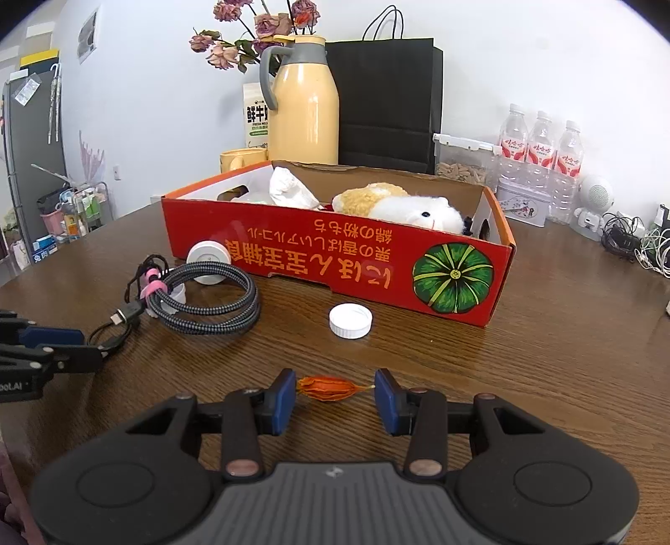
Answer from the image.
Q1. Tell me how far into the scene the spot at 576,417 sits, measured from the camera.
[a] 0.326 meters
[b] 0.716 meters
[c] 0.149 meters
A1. c

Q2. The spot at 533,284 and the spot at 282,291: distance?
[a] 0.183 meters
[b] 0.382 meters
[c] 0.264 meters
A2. c

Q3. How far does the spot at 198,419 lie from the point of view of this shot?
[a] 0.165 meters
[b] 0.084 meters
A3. b

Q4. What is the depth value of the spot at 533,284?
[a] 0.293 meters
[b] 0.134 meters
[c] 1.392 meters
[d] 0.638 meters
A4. a

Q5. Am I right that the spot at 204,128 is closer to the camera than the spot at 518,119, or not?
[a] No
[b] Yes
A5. a

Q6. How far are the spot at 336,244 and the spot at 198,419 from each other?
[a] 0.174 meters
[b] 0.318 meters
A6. a

